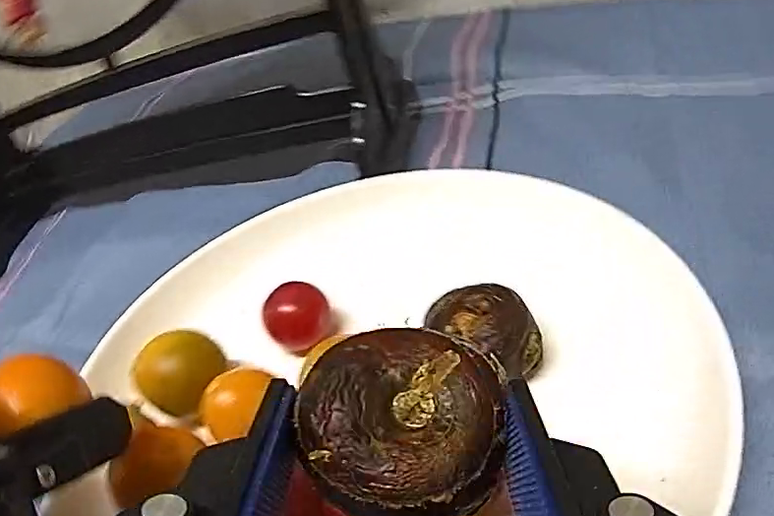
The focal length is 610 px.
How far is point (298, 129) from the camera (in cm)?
36.8
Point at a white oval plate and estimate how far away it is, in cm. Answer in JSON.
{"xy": [628, 320], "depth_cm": 21.5}
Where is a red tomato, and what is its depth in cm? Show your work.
Pixel: (295, 311)
Opposite edges: (270, 335), (322, 295)
Span in pixels = sqrt((322 - 270)**2 + (335 - 295)**2) = 66 px
Actual span ~ 2.8 cm
Depth = focal length * actual span / span in pixels = 610 * 2.8 / 66 = 25.9 cm
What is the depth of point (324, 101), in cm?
35.6
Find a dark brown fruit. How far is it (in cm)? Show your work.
Pixel: (398, 409)
Opposite edges: (296, 432), (503, 432)
Span in pixels = 503 - 296 = 207 px
Actual span ~ 3.7 cm
Depth = focal length * actual span / span in pixels = 610 * 3.7 / 207 = 10.9 cm
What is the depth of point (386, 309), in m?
0.265
